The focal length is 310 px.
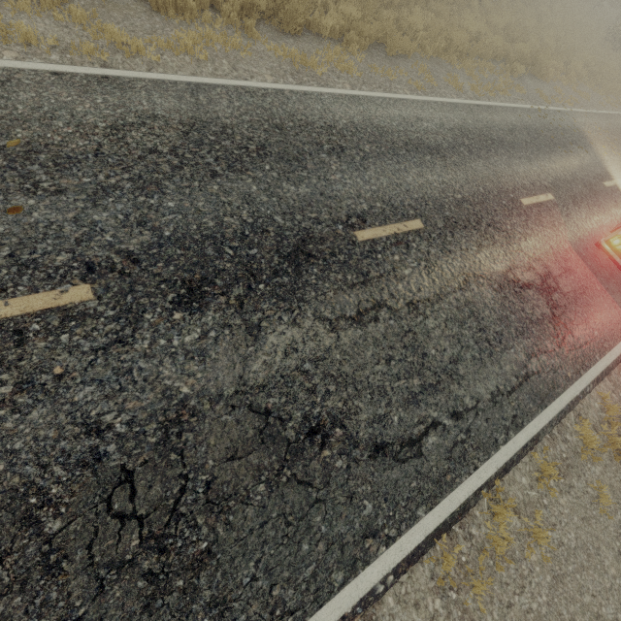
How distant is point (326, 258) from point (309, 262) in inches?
11.6

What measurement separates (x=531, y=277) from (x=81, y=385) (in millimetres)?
7227

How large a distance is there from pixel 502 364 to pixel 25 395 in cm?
580

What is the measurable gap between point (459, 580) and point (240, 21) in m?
10.1

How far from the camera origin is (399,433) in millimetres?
3717

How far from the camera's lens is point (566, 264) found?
6.72 metres

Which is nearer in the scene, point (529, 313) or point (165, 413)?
point (165, 413)

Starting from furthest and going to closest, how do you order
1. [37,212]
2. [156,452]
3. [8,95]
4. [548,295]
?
[548,295] → [8,95] → [37,212] → [156,452]

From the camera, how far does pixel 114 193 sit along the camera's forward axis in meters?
3.68

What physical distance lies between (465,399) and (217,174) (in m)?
4.66

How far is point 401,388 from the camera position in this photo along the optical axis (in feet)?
13.0

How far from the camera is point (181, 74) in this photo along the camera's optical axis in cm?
532

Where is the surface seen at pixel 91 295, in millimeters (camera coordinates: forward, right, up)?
(3102, -2186, 150)

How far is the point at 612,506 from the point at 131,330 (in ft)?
23.2

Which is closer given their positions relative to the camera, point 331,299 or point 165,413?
point 165,413

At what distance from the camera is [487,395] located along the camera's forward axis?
4461 mm

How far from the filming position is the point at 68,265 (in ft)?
10.3

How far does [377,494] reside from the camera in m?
3.35

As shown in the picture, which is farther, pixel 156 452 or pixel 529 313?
pixel 529 313

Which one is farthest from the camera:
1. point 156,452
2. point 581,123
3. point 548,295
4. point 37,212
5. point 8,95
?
point 581,123

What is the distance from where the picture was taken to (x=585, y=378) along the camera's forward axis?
5.47 m

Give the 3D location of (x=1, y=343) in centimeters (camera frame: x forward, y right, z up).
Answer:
(269, -268, -28)

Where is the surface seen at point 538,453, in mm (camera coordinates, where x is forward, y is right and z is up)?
(4539, 3326, -2092)
